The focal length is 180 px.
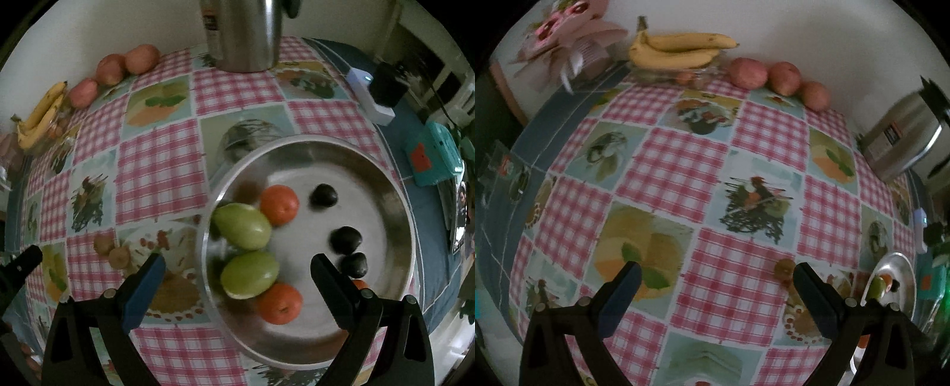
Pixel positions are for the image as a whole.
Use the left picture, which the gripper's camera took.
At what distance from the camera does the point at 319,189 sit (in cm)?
16.3

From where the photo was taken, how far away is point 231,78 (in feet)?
0.769

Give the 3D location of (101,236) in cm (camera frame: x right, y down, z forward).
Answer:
(-15.6, 3.8, 16.6)

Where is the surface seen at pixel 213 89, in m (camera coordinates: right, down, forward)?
(-0.034, -0.167, 0.227)

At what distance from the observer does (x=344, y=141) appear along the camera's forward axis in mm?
160

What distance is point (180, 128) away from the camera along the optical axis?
21.3cm

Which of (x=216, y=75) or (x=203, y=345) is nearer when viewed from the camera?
(x=203, y=345)

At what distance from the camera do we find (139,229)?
0.183 metres

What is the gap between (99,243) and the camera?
0.160 m

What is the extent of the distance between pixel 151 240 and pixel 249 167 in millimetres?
127

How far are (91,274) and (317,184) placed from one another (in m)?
0.303

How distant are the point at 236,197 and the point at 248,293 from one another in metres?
0.085

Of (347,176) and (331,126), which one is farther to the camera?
(331,126)

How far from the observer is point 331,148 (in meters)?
0.165

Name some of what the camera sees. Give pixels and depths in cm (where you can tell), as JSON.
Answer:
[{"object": "pink-checked tablecloth", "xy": [160, 166], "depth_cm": 20.0}, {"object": "round silver metal tray", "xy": [395, 208]}, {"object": "tall steel jug", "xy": [246, 32]}]

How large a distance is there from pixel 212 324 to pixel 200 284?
0.189 ft

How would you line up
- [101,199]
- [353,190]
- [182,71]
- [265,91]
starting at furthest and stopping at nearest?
1. [182,71]
2. [265,91]
3. [101,199]
4. [353,190]

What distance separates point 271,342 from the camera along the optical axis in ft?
0.435
